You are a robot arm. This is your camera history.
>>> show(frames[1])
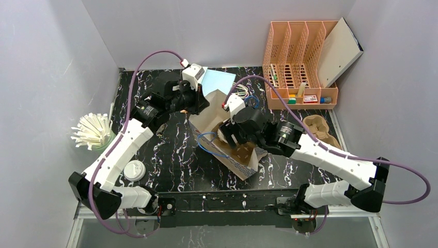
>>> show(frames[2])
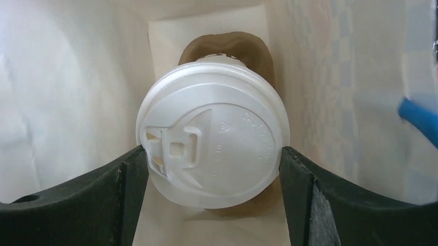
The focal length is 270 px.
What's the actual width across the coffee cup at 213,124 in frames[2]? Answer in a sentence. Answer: A gripper closing on the coffee cup at 213,124 in frames[2] needs an opening of about 7.7 cm.
